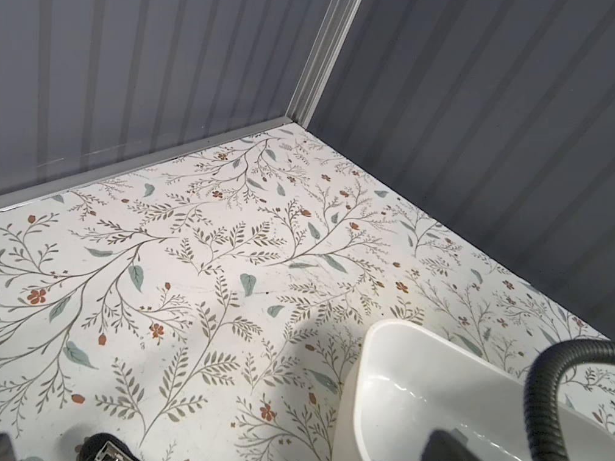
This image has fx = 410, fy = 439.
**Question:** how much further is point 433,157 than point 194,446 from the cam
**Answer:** 476 mm.

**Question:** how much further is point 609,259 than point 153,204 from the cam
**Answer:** 242 mm.

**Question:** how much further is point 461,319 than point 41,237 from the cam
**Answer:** 201 mm.

